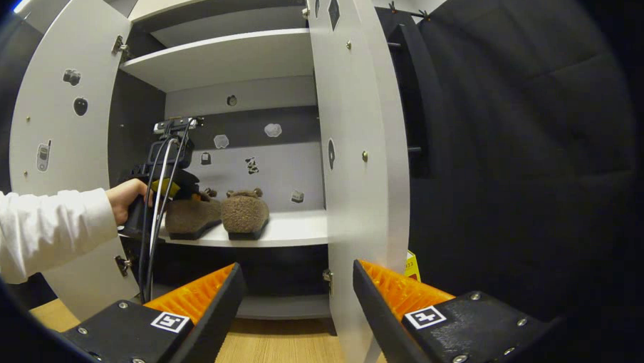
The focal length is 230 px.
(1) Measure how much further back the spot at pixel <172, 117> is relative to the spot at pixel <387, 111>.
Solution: How much farther the spot at pixel <172, 117> is than the spot at pixel <387, 111> from the camera: 0.468 metres.
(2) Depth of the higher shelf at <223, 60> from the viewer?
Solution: In camera coordinates, the higher shelf at <223, 60> has a depth of 0.460 metres.
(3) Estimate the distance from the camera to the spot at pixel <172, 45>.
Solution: Seen from the camera, the spot at pixel <172, 45> lies at a depth of 0.521 metres.
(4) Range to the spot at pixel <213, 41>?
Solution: The distance between the lens and the spot at pixel <213, 41> is 0.372 metres.
